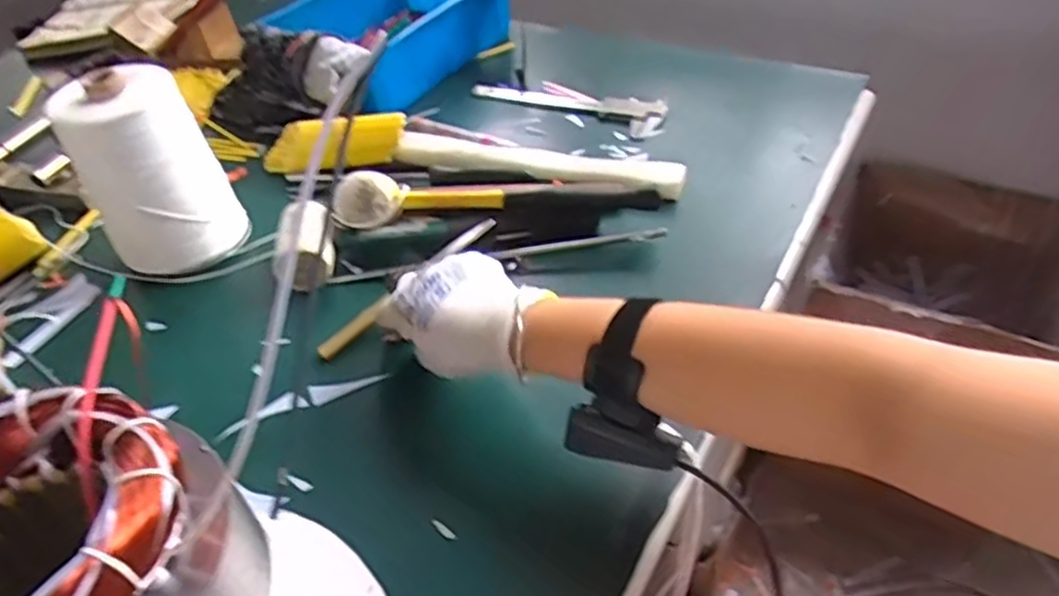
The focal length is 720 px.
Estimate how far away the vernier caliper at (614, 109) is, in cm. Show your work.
Endpoints: (474, 96), (668, 112)
Actual span ≈ 22.3 cm
Span in the image = sqrt((668 - 474)^2 + (112 - 96)^2) = 195 px
Distance = focal length * actual span / span in the image = 720 * 22.3 / 195 = 82.3 cm
